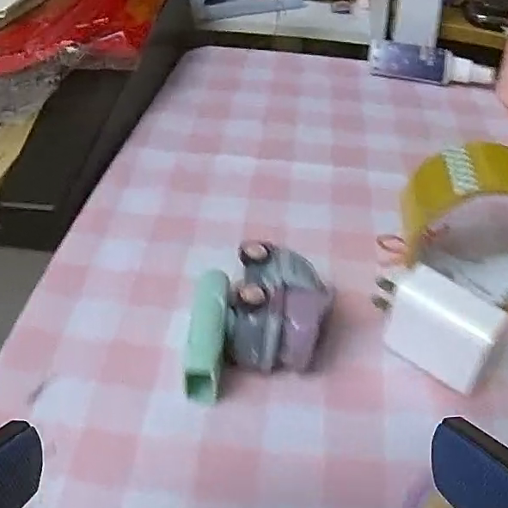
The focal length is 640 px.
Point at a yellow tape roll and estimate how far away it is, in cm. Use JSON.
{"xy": [492, 217], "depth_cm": 39.9}
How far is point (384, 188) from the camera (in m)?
0.419
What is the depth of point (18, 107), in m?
0.388
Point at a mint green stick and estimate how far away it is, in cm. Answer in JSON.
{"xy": [205, 337], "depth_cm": 28.1}
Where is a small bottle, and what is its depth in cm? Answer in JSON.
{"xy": [419, 62], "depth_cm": 54.1}
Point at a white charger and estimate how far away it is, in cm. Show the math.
Pixel: (444, 333)
Endpoints: (388, 297), (490, 357)
Size in pixels = sqrt((490 - 388)^2 + (357 - 297)^2) = 118 px
Actual size: about 5.3 cm
Distance from the camera = focal length * actual size / size in pixels = 640 * 5.3 / 118 = 28.7 cm
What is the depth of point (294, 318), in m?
0.279
